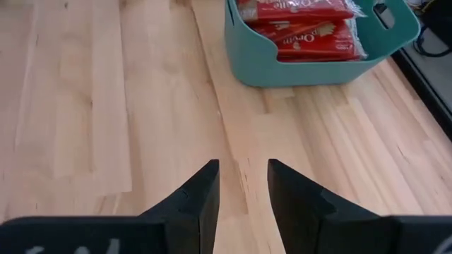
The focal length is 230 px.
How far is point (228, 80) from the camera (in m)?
0.385
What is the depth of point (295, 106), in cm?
38.2
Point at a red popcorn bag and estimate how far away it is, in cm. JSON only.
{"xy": [330, 41], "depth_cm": 32.8}
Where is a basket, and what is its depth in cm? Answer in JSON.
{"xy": [259, 70], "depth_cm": 33.7}
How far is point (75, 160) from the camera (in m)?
0.292
